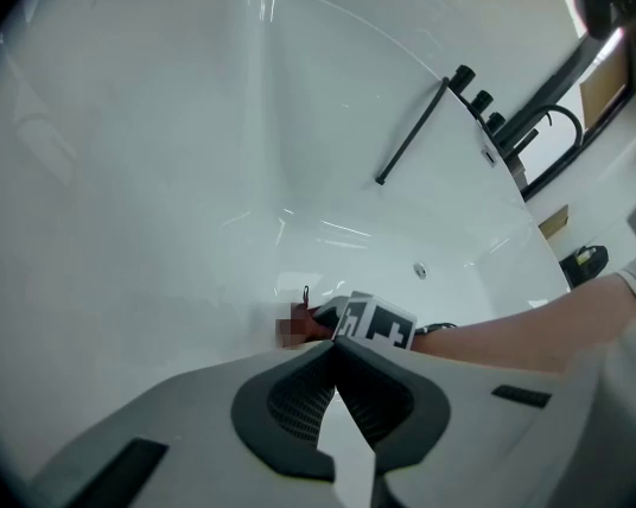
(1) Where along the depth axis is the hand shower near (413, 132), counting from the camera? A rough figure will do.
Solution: 12 inches
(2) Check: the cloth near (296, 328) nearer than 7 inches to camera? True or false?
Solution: false
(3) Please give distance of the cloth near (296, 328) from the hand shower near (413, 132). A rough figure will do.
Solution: 18 inches
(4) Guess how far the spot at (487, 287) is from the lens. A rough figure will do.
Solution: 26 inches
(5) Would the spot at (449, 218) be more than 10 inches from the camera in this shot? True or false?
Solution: true
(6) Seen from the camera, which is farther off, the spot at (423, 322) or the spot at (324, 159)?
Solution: the spot at (423, 322)
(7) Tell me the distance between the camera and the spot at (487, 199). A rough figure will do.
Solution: 19 inches
